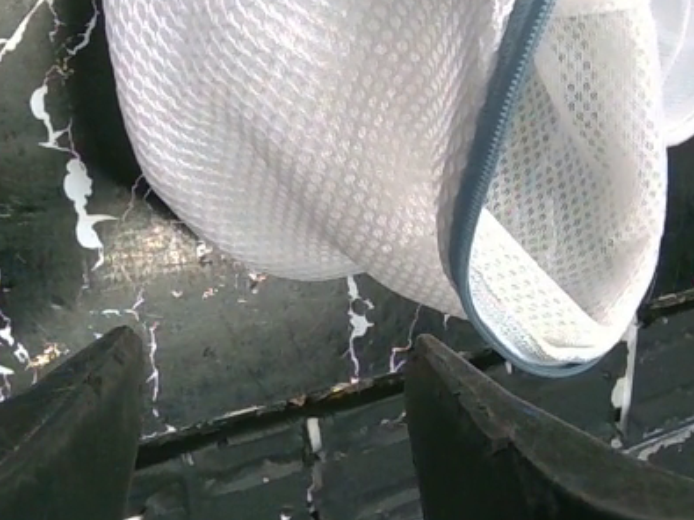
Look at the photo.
**Which has more distance from the camera: the bag at pixel (343, 60) or the point at (357, 204)?
Options: the bag at pixel (343, 60) | the point at (357, 204)**
the point at (357, 204)

**Which has more distance from the camera: the point at (9, 482) or the point at (334, 346)?
Options: the point at (9, 482) | the point at (334, 346)**
the point at (334, 346)

**Which has more distance from the camera: the point at (160, 34) or the point at (366, 459)?
Options: the point at (160, 34) | the point at (366, 459)**
the point at (366, 459)

**how far the point at (160, 34) from the bag at pixel (343, 60)
Options: 30 millimetres | 47 millimetres | 113 millimetres | 73 millimetres**
47 millimetres

